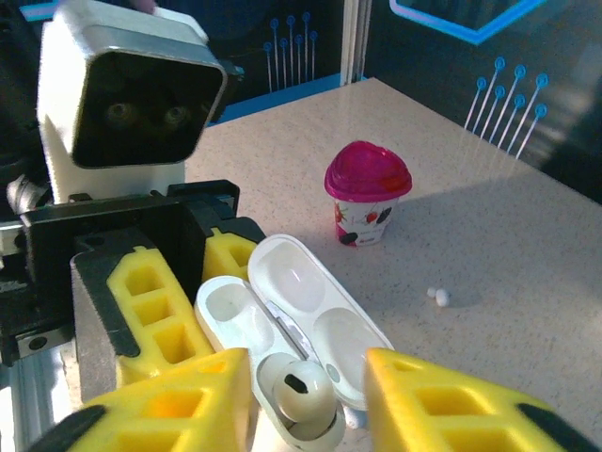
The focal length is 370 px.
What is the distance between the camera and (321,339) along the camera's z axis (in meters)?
0.107

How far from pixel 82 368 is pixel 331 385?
0.086m

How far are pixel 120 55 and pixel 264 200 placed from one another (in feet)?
1.499

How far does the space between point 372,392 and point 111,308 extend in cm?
7.2

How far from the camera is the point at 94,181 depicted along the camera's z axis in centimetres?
13.6

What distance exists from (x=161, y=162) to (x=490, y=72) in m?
0.643

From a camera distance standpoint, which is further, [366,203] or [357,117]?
[357,117]

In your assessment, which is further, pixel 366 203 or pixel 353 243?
pixel 353 243

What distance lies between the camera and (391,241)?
0.486m

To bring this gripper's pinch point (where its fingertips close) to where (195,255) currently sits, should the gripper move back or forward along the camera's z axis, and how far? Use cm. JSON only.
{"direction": "forward", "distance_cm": 5.3}

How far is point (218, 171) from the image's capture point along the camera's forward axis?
0.595 metres

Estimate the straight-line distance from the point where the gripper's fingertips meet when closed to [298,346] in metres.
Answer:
0.014

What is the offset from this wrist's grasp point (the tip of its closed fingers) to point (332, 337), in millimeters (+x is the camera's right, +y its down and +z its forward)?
(7, -3, 14)

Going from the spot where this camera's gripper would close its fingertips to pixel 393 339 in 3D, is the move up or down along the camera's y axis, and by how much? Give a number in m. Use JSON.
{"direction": "down", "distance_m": 0.081}

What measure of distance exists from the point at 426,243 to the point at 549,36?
345 millimetres

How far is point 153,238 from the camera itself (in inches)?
5.75

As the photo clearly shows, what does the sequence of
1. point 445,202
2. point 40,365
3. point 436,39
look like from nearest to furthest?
point 40,365 < point 445,202 < point 436,39

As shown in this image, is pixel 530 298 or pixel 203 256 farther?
pixel 530 298

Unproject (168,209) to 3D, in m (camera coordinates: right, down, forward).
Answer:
(-0.053, -0.008, 0.145)

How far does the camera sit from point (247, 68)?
743mm

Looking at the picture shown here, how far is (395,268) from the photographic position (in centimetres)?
45.5

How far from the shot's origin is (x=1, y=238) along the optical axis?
0.378ft

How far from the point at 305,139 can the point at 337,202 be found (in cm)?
26.6

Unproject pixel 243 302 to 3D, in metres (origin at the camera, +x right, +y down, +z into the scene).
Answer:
(-0.019, 0.024, 0.120)

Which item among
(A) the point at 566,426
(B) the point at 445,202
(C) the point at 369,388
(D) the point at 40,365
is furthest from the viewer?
(B) the point at 445,202

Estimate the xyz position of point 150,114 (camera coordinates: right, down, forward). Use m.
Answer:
(-0.044, -0.034, 0.107)

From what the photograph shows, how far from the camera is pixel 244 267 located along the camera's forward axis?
13.4cm
